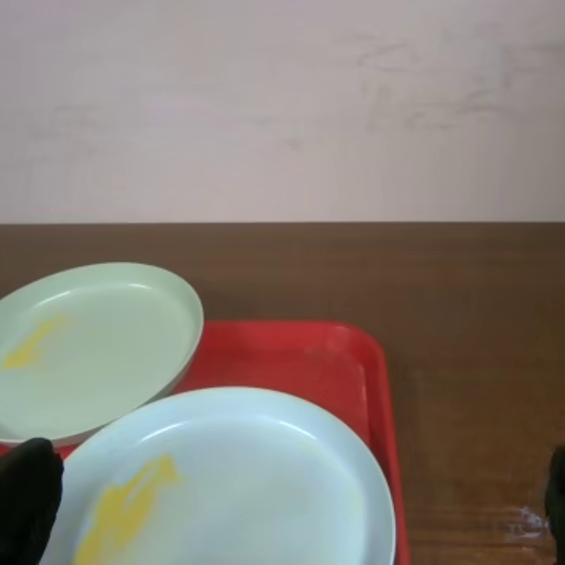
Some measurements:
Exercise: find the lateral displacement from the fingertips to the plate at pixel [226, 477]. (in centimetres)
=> left by 4.3 centimeters
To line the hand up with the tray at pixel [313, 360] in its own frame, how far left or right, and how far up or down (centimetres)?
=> right by 0.8 centimeters, down by 14.5 centimeters
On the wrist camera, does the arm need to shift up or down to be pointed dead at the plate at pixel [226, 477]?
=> down
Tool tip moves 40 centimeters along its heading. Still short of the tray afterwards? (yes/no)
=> no
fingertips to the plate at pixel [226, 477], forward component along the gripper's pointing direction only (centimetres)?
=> 14.8 centimeters
